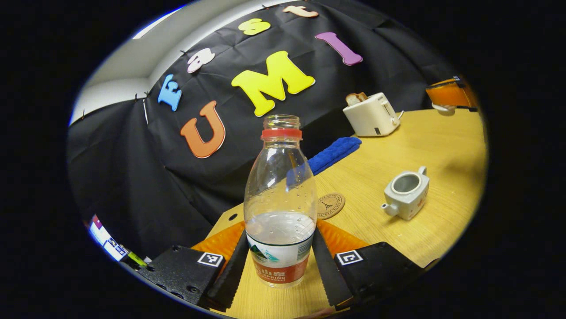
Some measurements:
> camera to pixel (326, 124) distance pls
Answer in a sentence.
It's roughly 560 mm from the lens.
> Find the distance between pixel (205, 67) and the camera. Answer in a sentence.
It's about 536 mm away.
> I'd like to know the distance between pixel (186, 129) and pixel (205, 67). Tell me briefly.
Looks like 432 mm.
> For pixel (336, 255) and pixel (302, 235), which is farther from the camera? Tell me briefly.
Farther: pixel (302, 235)
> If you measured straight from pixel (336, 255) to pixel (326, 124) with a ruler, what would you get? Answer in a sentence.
That's roughly 575 mm.
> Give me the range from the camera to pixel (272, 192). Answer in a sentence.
I'd estimate 91 mm.
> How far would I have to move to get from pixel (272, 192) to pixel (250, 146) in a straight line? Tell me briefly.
Just about 536 mm.
